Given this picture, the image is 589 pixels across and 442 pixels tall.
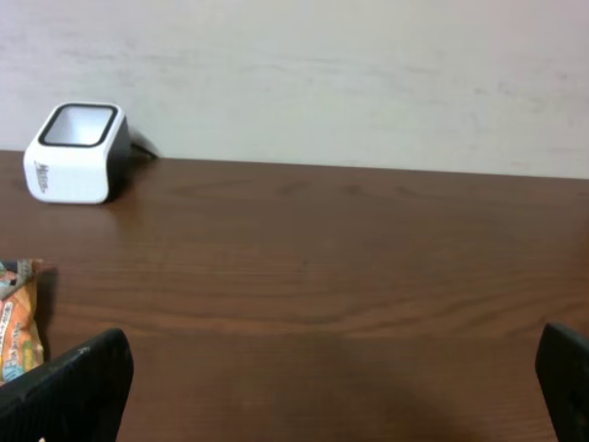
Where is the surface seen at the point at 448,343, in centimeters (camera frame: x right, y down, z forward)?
(12.5, 9.9, 31.2)

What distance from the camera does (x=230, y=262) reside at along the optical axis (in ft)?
1.301

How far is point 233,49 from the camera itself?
526mm

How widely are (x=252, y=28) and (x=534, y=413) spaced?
50.4 cm

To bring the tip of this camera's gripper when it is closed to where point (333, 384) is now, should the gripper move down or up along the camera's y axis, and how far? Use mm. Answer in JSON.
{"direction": "down", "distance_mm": 81}

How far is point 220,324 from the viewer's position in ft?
1.069

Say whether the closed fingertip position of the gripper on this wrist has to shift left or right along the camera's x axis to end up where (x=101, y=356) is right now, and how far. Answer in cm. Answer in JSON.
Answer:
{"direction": "left", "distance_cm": 4.7}

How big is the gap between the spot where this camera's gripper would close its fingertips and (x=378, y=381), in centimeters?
21.1

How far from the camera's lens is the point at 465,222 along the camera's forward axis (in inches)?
18.78

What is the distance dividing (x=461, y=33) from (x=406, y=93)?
10.2 centimetres

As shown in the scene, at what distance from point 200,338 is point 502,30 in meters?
0.522

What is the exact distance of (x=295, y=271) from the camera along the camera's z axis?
388mm

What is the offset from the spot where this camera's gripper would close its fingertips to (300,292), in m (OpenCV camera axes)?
(-0.002, 0.030, 0.267)

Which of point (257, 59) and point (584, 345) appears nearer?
point (584, 345)

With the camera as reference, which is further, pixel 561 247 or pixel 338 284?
pixel 561 247

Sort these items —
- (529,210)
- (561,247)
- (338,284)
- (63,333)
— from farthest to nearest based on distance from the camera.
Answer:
(529,210) > (561,247) > (338,284) > (63,333)

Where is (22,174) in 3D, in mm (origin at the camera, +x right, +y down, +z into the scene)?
(-349, -60, 541)

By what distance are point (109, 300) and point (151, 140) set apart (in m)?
0.311

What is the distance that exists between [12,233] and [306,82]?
1.252 feet

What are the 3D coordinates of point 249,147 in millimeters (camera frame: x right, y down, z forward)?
(-65, -108, 595)

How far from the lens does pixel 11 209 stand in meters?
0.469

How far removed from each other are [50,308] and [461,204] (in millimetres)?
468

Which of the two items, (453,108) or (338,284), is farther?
(453,108)

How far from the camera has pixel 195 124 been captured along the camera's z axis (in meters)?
0.579

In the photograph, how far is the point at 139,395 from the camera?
0.271m

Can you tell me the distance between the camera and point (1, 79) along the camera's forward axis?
0.554 meters

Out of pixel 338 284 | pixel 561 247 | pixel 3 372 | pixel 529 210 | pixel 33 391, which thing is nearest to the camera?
pixel 33 391
